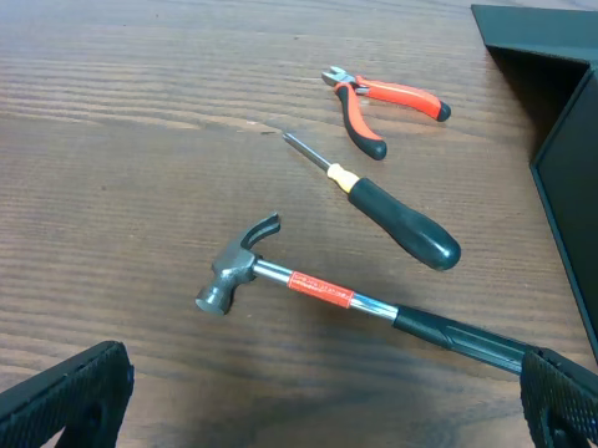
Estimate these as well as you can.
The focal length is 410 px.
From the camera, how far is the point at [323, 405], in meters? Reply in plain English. 0.188 metres.
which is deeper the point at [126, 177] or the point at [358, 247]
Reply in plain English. The point at [126, 177], by depth.
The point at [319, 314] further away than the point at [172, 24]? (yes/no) no
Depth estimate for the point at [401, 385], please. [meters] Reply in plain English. It's about 0.191 metres away.
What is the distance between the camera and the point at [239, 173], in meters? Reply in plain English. Maybe 0.277 metres.
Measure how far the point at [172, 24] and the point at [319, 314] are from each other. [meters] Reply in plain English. Looks like 0.329 metres.
